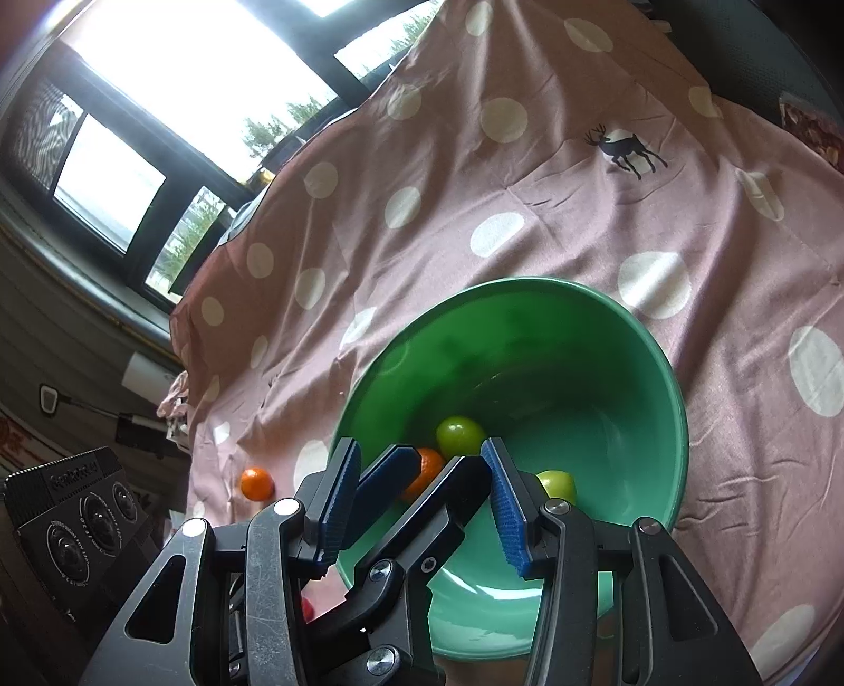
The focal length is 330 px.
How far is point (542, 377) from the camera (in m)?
0.22
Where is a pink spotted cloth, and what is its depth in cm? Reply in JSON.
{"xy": [467, 174], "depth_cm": 39.4}
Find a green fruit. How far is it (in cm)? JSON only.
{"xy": [458, 434], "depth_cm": 21.3}
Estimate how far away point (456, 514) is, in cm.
9.1
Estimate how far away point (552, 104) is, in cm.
29.0
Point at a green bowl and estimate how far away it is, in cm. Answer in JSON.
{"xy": [549, 363], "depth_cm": 21.4}
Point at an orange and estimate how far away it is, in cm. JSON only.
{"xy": [256, 482], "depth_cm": 35.2}
